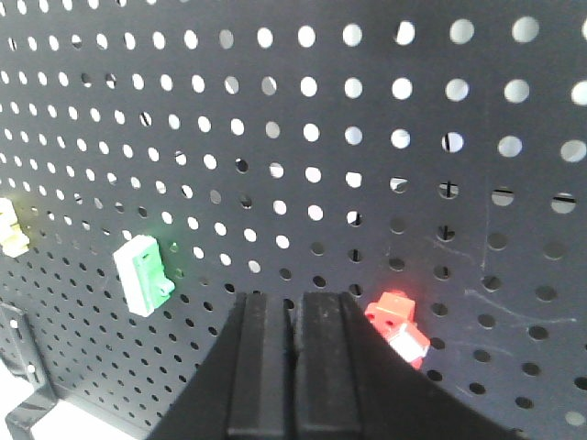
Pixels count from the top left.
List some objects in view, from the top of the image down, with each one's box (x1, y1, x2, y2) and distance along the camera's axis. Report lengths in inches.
1. black perforated panel: [0, 0, 587, 439]; 8.2 in
2. green block: [114, 236, 175, 317]; 8.7 in
3. red block: [365, 291, 430, 369]; 6.9 in
4. black metal bracket: [149, 293, 515, 440]; 3.0 in
5. black metal bracket: [0, 303, 58, 440]; 14.8 in

